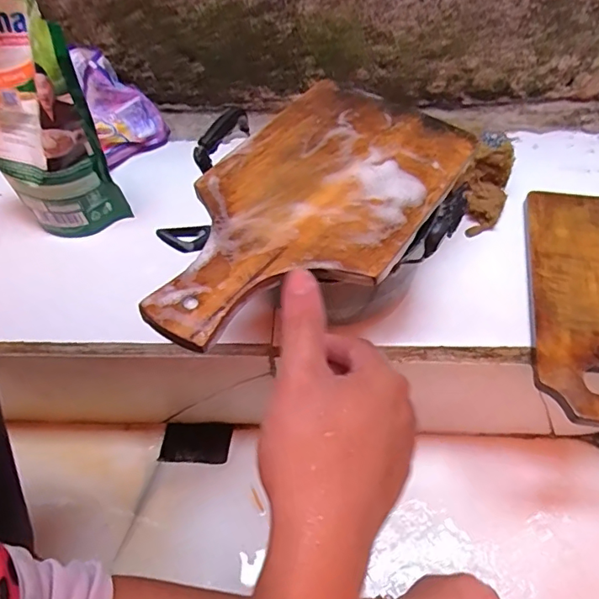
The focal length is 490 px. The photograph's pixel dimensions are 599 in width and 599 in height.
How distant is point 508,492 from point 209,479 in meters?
0.352

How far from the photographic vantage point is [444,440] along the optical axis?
1.902 ft

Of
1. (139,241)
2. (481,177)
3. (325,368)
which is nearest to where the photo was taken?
(325,368)

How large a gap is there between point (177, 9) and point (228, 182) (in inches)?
10.68

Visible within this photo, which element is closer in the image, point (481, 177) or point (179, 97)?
point (481, 177)

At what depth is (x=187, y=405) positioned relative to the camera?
22.52 inches

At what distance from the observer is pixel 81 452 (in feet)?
2.010

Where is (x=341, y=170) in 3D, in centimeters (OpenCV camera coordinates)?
(3.4, -10.2, 39.6)

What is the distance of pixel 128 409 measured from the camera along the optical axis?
60.0 cm

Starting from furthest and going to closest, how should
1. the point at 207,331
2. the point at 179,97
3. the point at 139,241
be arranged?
the point at 179,97
the point at 139,241
the point at 207,331

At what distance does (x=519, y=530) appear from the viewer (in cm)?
52.8

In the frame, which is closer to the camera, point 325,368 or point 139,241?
point 325,368

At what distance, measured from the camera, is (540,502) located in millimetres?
540

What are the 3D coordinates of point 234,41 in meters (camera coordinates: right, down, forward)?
(-0.071, -0.283, 0.563)

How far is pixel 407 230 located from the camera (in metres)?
0.360

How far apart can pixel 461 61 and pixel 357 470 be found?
501 millimetres

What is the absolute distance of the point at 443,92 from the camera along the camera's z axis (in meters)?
0.585

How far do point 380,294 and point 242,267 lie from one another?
0.135m

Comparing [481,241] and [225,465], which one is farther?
[225,465]

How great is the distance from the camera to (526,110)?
582 mm

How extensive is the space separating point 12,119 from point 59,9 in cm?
17.1

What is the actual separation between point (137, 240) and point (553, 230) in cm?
43.1

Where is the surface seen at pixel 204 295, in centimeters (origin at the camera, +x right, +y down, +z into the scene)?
(-6.0, -0.2, 32.2)
